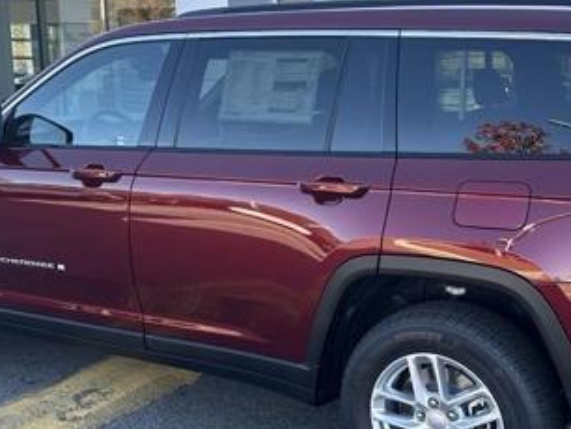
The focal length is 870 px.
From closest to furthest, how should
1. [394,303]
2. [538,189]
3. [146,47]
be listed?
[538,189]
[394,303]
[146,47]

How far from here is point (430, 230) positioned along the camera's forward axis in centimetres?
293

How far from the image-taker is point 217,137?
3581 mm

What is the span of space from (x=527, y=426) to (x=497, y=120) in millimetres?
1047

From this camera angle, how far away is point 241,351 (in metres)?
3.52

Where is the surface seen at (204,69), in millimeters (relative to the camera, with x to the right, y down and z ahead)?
(-335, -601, 3688)

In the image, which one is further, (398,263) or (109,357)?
(109,357)

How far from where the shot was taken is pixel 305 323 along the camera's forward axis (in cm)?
329

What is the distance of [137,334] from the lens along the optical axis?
151 inches

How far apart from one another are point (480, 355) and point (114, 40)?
7.17ft

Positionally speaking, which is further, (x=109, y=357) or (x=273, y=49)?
(x=109, y=357)

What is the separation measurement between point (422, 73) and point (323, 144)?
17.7 inches

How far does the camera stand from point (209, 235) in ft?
11.4

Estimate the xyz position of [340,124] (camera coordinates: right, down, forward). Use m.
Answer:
(0.21, -0.34, 3.26)

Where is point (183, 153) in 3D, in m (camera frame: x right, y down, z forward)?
(-0.41, -0.25, 3.61)

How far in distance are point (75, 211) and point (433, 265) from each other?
1.71 m

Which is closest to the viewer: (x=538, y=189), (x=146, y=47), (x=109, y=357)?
(x=538, y=189)

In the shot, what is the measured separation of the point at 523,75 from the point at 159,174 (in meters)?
1.52

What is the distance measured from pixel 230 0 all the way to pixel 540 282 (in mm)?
9703

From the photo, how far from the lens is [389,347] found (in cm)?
307

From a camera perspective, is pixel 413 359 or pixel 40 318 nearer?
pixel 413 359

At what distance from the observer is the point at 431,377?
3.09m

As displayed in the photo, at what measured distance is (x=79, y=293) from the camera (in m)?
3.98
